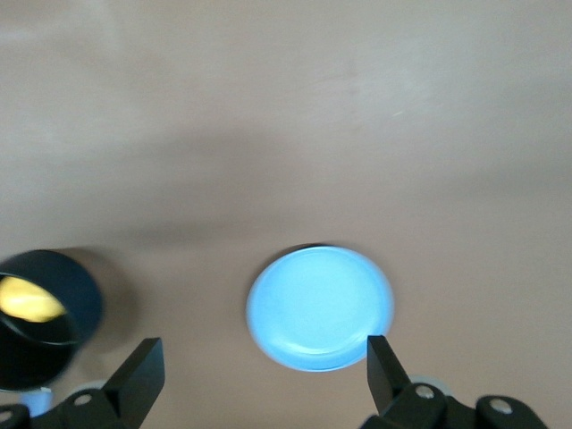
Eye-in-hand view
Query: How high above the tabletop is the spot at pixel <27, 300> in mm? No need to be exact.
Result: 54
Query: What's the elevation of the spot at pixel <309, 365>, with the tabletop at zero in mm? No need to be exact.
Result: 21
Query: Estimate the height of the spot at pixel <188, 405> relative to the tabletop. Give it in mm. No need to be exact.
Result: 0
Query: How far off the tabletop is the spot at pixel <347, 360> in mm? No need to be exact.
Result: 22
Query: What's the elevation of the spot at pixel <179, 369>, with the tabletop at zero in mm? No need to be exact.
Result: 0
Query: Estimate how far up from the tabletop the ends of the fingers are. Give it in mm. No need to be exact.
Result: 312
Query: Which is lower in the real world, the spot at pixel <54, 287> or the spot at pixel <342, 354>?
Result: spot at pixel <342, 354>
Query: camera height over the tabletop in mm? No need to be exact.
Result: 454
